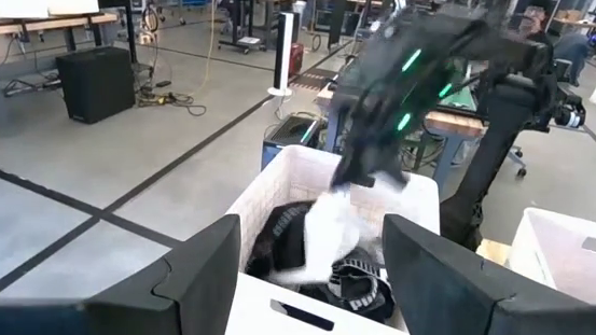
Query: How far is the surface at (437, 39) from the surface at (35, 54)?
Result: 3.68 m
Query: What's the z-distance of the surface at (437, 39) from the camera?
Result: 0.39 m
Query: I want to know how far the surface at (35, 54) is from the camera.
Result: 2.97 m
Query: What's nearer the camera in this picture, the surface at (166, 147) or the surface at (364, 66)?
Result: the surface at (364, 66)
Query: What depth does the camera see the surface at (80, 23) at?
Result: 2.99 m
Query: The surface at (399, 298) is how far from the camera?
Result: 0.10 m
Query: How far off is the surface at (50, 240) from whoever took this picture?
Result: 1.81 m
